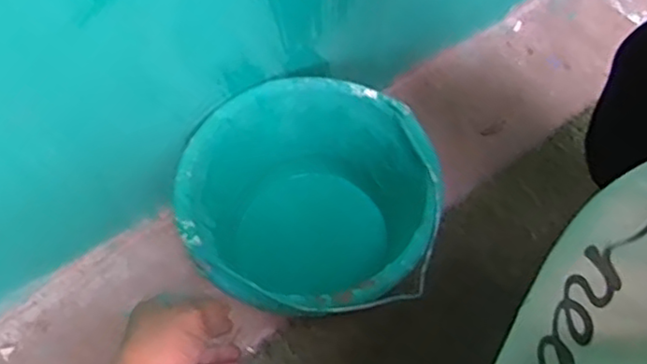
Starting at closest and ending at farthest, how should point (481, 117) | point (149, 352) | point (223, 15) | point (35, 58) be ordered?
point (149, 352) < point (35, 58) < point (223, 15) < point (481, 117)

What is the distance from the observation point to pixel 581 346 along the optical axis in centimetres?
31.1

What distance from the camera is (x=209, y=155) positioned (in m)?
0.66

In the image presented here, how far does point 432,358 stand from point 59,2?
19.41 inches

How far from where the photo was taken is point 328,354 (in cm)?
70.2

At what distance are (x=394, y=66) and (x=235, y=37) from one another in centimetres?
30.4

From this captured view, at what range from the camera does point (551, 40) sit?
0.92m

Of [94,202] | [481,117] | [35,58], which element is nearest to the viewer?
[35,58]

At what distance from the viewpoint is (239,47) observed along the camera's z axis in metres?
0.63

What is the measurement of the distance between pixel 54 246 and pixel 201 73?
25.6cm

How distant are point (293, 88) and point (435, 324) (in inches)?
11.54

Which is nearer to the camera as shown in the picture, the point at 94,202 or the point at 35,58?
the point at 35,58

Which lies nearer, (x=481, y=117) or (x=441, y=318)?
(x=441, y=318)

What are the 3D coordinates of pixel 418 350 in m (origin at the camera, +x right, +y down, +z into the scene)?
(0.100, 0.179, 0.708)

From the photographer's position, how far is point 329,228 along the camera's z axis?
765 millimetres

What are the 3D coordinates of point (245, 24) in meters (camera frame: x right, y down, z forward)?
(-0.072, -0.145, 0.615)

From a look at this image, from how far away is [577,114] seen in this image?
2.805 feet

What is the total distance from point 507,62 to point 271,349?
1.644 ft

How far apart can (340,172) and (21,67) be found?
362 millimetres

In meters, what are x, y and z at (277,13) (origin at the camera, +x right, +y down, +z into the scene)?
(-0.043, -0.159, 0.628)

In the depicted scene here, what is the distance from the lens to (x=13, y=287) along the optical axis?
0.71 meters

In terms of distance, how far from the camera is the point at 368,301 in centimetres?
56.5

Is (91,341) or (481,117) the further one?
(481,117)
